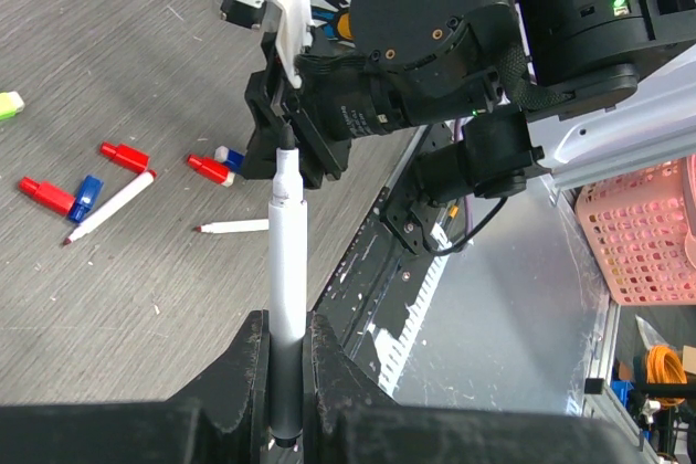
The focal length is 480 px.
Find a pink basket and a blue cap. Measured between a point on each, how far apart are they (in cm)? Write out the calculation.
Pink basket: pixel (639, 207), depth ≈ 75.9 cm
Blue cap: pixel (88, 188), depth ≈ 32.7 cm
Difference across the image ≈ 70.1 cm
Depth difference = 75.9 − 32.7 = 43.2 cm
Straight-line distance = √(difference across the image² + depth difference²) = √(70.1² + 43.2²) = 82.3 cm
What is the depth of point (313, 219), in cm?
46.7
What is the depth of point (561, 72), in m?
0.24
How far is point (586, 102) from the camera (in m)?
0.25
